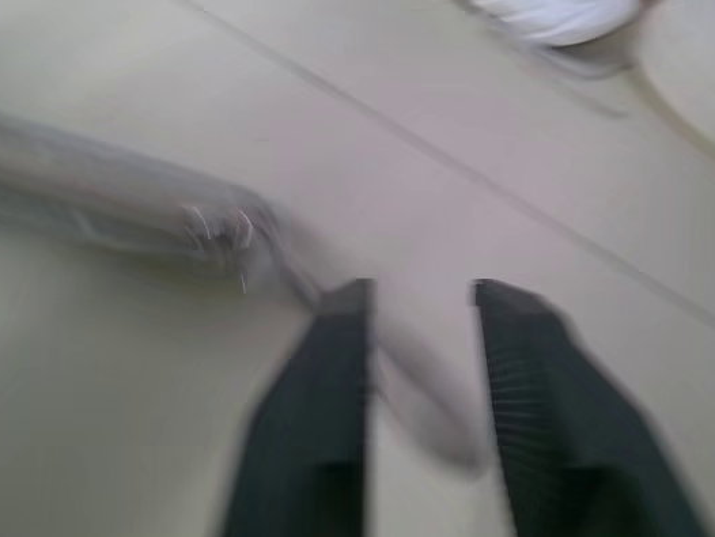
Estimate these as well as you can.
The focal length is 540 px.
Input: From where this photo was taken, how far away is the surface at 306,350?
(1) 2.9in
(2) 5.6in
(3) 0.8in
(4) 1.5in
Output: 1
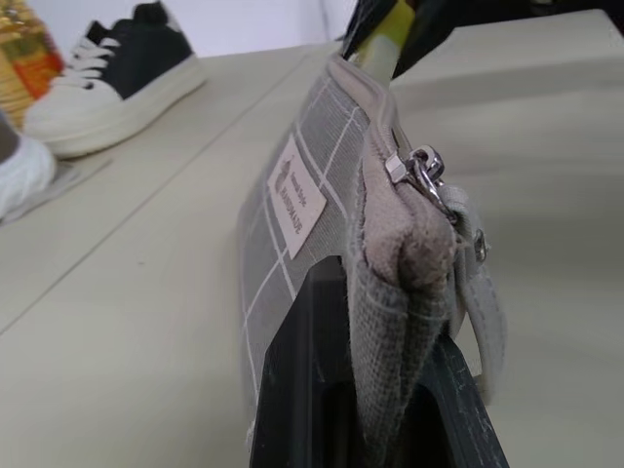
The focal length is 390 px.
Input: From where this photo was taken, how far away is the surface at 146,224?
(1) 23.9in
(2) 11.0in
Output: 2
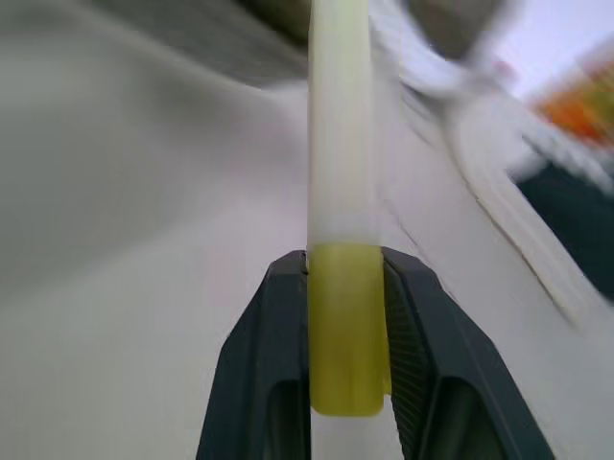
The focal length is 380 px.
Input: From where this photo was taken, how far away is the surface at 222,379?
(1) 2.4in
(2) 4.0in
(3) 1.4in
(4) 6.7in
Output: 1
